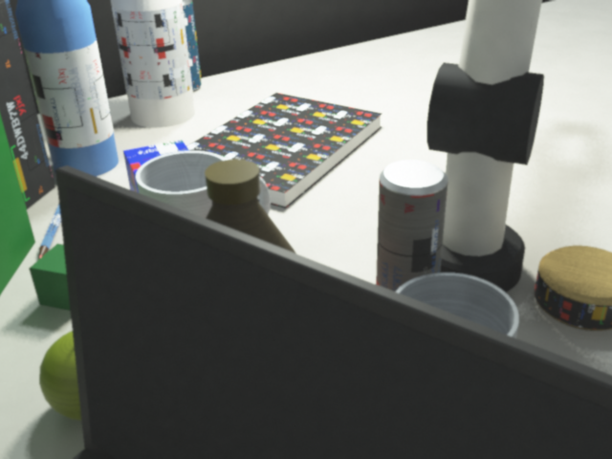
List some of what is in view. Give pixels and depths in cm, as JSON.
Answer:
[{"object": "pencil", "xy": [50, 233], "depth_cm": 71.3}, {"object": "can", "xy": [409, 222], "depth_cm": 52.8}, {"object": "book", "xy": [291, 141], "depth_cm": 86.1}]

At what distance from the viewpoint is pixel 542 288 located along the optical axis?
588 millimetres

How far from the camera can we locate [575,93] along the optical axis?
3.372ft

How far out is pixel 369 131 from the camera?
2.987ft

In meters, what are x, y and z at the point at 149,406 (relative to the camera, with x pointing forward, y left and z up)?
(0.412, 0.091, -0.103)

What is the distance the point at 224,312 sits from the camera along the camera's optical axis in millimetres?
345

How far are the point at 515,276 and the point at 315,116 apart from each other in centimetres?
40.4

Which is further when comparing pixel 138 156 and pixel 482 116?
pixel 138 156

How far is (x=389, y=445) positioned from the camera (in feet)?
1.009

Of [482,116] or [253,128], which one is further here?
[253,128]

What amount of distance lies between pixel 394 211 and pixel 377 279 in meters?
0.078

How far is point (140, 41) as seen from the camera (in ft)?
2.932

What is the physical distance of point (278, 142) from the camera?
85.7 cm

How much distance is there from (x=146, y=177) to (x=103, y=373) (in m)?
0.245

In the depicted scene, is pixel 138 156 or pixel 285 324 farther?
pixel 138 156

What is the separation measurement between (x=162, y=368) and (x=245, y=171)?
4.66 inches

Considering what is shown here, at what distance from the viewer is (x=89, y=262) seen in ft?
1.314

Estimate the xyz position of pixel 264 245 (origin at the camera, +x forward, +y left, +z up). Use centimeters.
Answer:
(32.0, 1.9, -0.7)
